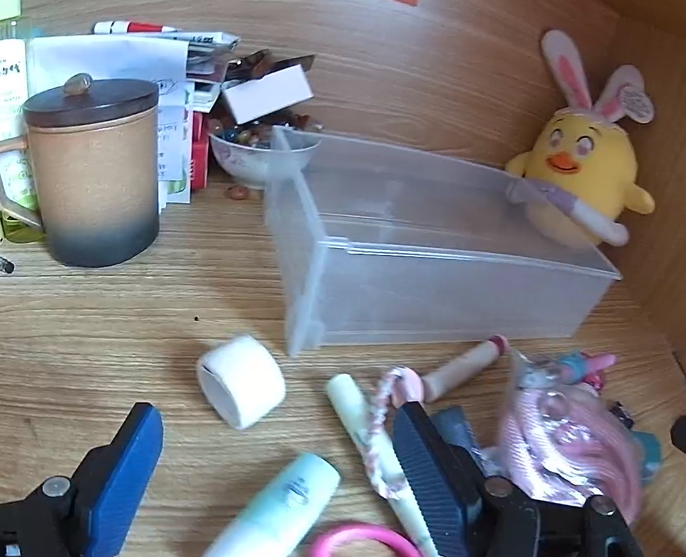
How far does the camera sit from pixel column 584, row 212? Tell me briefly.
Answer:
36.5 centimeters, roughly.
How far are pixel column 143, row 261 and the brown lidded mug at column 92, row 174 from each other? Tell me briefly.
Answer:
Estimated: 7.8 centimeters.
Tell me the distance from the viewpoint to pixel column 468, row 66. Tell me briefly.
Answer:
It's about 40.5 centimeters away.
camera to the bowl at column 257, row 158 distance pls
Tell me briefly.
Answer:
31.5 centimeters, roughly.
Compute the depth of the brown lidded mug at column 92, row 174 in camera coordinates. Tell me briefly.
Answer:
Estimated at 18.5 centimeters.
What's the depth to pixel column 35, row 528? Tell me briefly.
Answer:
The depth is 4.5 centimeters.
I need to know which is nearer the camera, pixel column 116, row 384 or pixel column 143, row 261. Tell me briefly.
Answer:
Pixel column 116, row 384, I think.
Distance of pixel column 480, row 373 from the lens? Tell me briefly.
Answer:
Roughly 24.2 centimeters.
